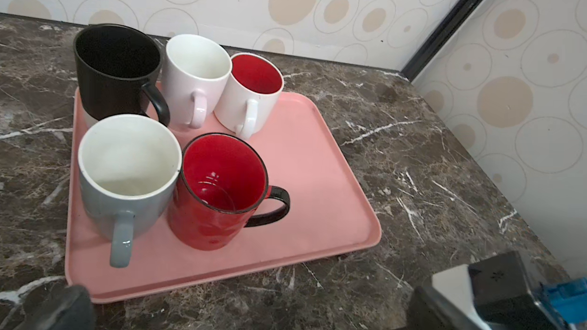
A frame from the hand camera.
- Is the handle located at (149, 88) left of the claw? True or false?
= True.
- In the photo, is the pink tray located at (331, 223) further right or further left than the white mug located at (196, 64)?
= right
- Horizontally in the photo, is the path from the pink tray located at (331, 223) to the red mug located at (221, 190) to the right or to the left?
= left
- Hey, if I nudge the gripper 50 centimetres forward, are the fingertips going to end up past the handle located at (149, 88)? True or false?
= True.
